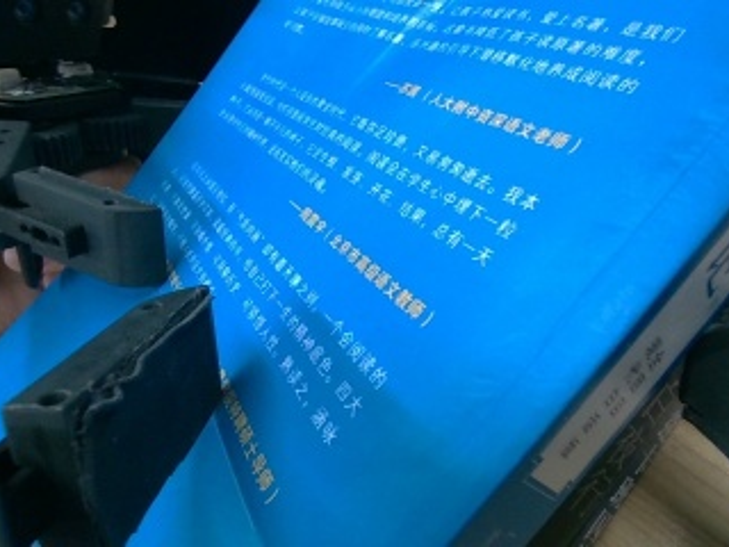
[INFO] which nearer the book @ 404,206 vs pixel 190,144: the book @ 404,206
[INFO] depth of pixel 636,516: 0.128 m
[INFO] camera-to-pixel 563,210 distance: 0.065 m
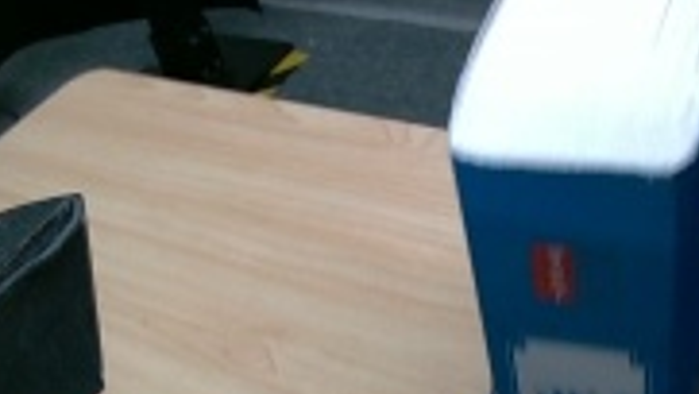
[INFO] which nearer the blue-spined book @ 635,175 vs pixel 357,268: the blue-spined book @ 635,175
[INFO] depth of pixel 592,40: 0.111 m
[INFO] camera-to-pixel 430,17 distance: 1.741 m
